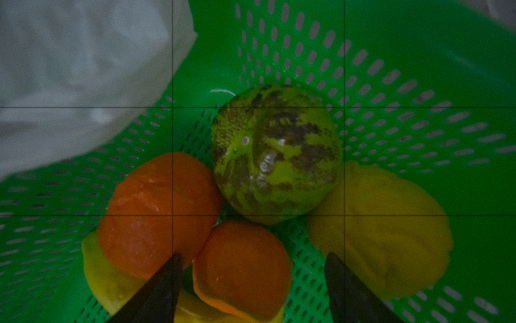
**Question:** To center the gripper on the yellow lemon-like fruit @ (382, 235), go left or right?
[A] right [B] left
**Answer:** [A] right

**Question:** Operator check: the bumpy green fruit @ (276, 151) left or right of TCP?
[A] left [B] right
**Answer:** [B] right

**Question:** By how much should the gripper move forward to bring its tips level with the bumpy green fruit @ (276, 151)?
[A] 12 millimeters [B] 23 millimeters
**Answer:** [A] 12 millimeters

